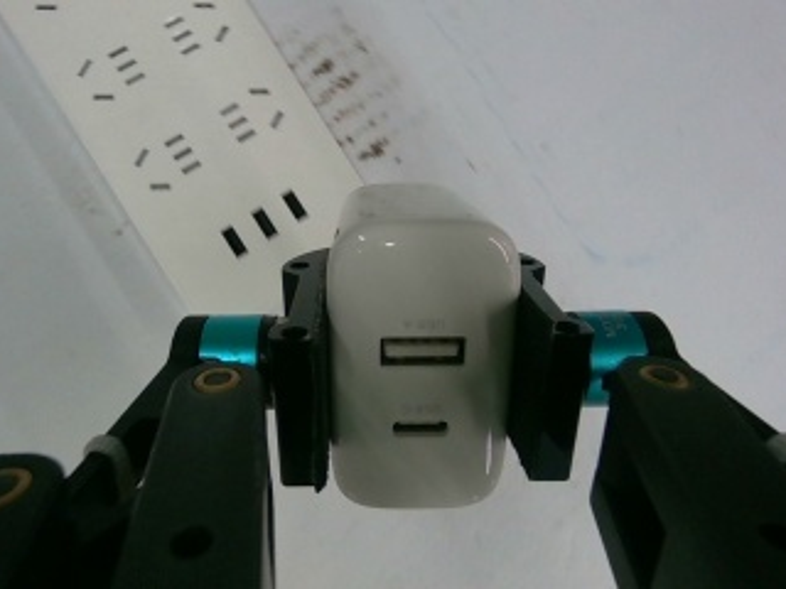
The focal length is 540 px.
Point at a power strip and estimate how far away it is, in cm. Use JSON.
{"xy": [210, 143], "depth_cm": 21.3}
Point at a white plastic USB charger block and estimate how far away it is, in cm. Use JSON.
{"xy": [423, 263], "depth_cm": 8.8}
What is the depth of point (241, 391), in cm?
7.2
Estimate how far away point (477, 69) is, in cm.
26.0
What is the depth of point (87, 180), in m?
0.233
